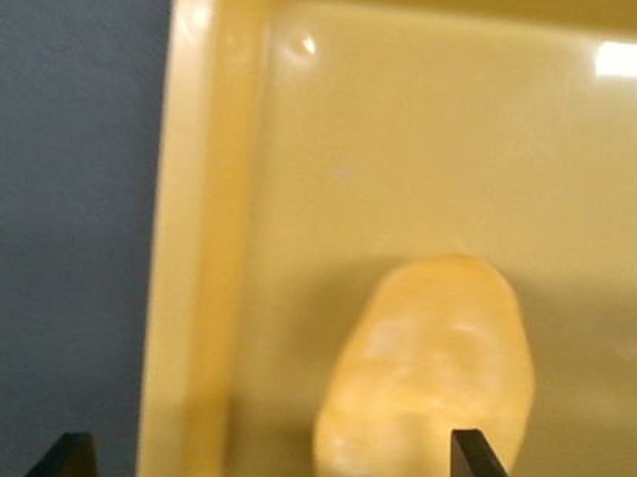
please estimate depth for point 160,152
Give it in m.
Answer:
approx. 0.216m
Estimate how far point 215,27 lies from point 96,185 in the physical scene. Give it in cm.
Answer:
approx. 7.5cm
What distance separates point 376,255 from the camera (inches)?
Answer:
approx. 8.4in
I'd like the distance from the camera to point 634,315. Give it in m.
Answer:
approx. 0.214m
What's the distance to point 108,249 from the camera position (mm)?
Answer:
approx. 221mm
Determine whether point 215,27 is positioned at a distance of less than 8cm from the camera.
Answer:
no
